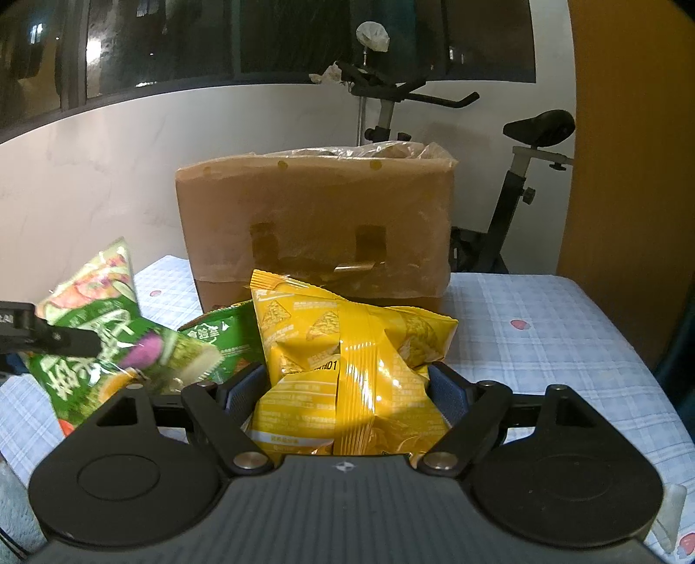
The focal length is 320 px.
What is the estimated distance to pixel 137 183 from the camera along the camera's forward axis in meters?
0.93

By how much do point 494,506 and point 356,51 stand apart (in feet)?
6.26

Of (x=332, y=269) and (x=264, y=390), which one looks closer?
(x=264, y=390)

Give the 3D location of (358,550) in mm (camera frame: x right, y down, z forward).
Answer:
(2, 37, 34)

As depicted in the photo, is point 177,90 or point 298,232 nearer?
point 298,232

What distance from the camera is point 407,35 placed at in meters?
1.31

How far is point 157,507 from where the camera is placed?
0.04 m

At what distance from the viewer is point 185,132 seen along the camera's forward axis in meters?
0.99

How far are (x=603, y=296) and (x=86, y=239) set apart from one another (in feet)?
4.83

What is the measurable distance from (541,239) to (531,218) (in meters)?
0.09

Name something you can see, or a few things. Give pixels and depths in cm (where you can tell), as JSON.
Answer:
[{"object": "exercise bike", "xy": [513, 174], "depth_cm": 83.3}, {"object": "tall cardboard box", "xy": [313, 226], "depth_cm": 29.6}, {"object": "orange door", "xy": [630, 174]}, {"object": "yellow chip bag", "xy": [356, 347], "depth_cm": 11.7}, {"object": "green packet", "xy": [222, 343]}]

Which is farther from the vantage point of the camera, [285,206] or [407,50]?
[407,50]

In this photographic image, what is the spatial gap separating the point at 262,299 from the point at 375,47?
170.1 cm

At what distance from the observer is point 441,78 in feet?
4.00

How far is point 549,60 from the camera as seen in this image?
0.76 metres

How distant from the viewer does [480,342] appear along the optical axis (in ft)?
1.21

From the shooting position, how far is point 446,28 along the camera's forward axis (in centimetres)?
110.4

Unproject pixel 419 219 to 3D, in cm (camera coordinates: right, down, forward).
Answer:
(6.4, -5.7, 27.2)
